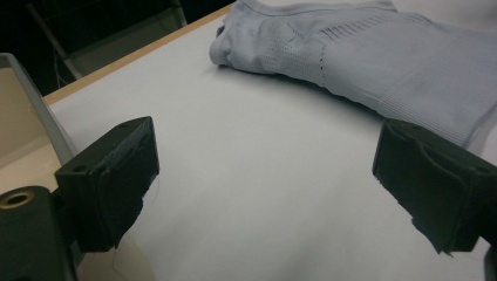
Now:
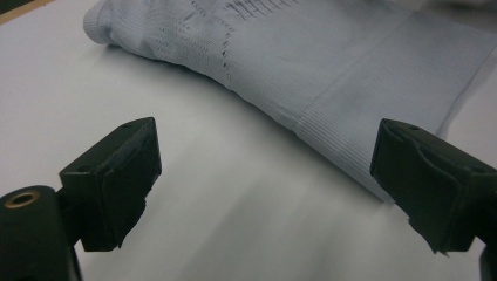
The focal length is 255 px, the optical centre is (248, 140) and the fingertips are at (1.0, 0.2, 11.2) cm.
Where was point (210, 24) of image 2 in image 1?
[308, 43]
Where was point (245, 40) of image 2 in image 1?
[336, 51]
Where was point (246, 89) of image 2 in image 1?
[339, 82]
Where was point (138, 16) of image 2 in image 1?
[248, 44]
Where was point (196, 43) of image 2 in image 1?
[299, 56]
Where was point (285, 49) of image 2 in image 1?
[365, 56]
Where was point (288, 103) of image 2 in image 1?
[372, 88]
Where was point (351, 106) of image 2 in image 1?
[419, 91]
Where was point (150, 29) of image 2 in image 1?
[262, 50]
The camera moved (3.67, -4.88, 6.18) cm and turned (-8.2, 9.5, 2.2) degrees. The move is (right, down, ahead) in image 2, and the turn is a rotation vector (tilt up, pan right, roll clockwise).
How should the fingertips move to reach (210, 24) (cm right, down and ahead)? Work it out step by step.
Match in image 1: (308, 43)
Lens distortion: small
With the camera's turn undone = (308, 43) rotated by (8.2, -9.5, -2.2) degrees = (263, 0)
Shift in x = 263 − 210 = 53 px
Pixels from centre = 263 − 248 = 15 px
Depth = (focal length × move right − pixels from centre × move ahead) ÷ shift = (255 × 3.67 − 15 × 6.18) ÷ 53 = (935.85 − 92.7) ÷ 53 = 843.15 ÷ 53 = 15.9 cm
Right of the camera = (x − centre x) × depth ÷ focal length = (210 − 248) × 15.9 ÷ 255 = -2.4 cm
Down from the camera = (y − centre y) × depth ÷ focal length = (24 − 140) × 15.9 ÷ 255 = -7.2 cm
Offset = (right, down, depth) − fingertips = (-2.4, -7.2, 15.9) − (1.0, 0.2, 11.2) = (-3.4, -7.4, 4.7) cm
Between the fingers? no
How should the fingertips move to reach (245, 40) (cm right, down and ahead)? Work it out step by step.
Match in image 1: (336, 51)
Lens distortion: small
With the camera's turn undone = (336, 51) rotated by (8.2, -9.5, -2.2) degrees = (291, 10)
Shift in x = 291 − 245 = 46 px
Pixels from centre = 291 − 248 = 43 px
Depth = (focal length × move right − pixels from centre × move ahead) ÷ shift = (255 × 3.67 − 43 × 6.18) ÷ 46 = (935.85 − 265.74) ÷ 46 = 670.11 ÷ 46 = 14.6 cm
Right of the camera = (x − centre x) × depth ÷ focal length = (245 − 248) × 14.6 ÷ 255 = -0.2 cm
Down from the camera = (y − centre y) × depth ÷ focal length = (40 − 140) × 14.6 ÷ 255 = -5.7 cm
Offset = (right, down, depth) − fingertips = (-0.2, -5.7, 14.6) − (1.0, 0.2, 11.2) = (-1.2, -5.9, 3.4) cm
Between the fingers? no
